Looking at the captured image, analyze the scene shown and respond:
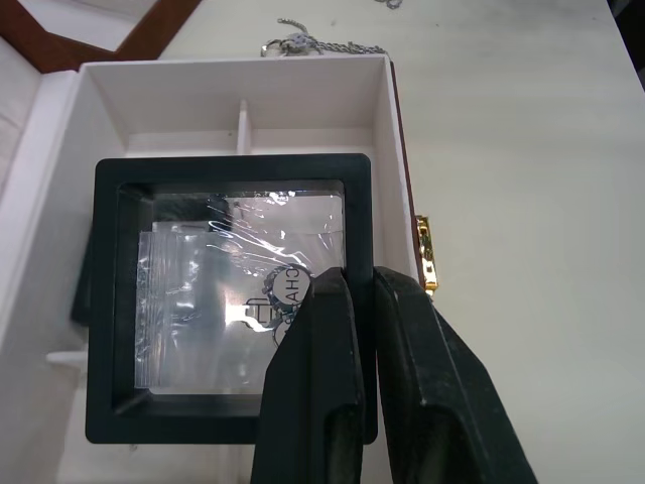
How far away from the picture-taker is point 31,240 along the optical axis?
0.541 feet

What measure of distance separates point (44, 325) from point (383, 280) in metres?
0.156

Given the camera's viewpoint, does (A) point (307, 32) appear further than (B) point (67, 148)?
Yes

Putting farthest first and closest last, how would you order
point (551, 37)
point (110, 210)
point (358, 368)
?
point (551, 37)
point (110, 210)
point (358, 368)

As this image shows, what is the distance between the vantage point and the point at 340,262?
10.4 centimetres

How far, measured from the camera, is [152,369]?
3.92 inches

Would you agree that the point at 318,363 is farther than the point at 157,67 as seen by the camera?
No

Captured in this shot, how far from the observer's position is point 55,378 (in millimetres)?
171

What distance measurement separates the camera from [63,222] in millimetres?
183

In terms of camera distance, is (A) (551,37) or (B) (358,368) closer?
(B) (358,368)

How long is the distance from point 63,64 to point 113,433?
0.200 meters

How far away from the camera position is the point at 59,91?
0.203m

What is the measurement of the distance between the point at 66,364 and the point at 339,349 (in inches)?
6.58

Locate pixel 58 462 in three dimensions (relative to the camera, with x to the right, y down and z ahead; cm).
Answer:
(-11.4, 9.6, 16.9)

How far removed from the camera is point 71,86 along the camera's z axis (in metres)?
0.203

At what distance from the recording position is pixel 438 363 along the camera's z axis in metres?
0.064

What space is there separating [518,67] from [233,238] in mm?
268

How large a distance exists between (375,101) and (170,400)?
0.185m

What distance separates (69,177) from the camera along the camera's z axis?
188 millimetres

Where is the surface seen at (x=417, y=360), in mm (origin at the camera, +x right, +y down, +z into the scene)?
(15, 19, 64)

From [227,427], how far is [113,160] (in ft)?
0.225

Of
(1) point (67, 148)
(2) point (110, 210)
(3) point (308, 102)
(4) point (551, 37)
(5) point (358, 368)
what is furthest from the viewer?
(4) point (551, 37)

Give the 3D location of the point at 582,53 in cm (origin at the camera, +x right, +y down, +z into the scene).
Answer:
(18.7, -13.5, 28.4)
